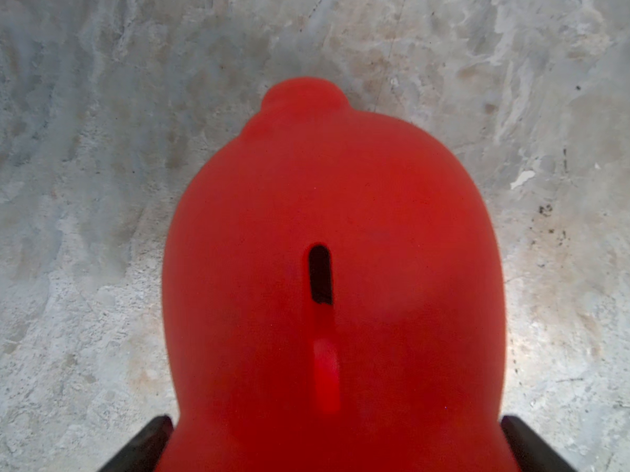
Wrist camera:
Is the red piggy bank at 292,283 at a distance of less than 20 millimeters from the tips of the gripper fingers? No.
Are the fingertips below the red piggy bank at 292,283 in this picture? Yes.
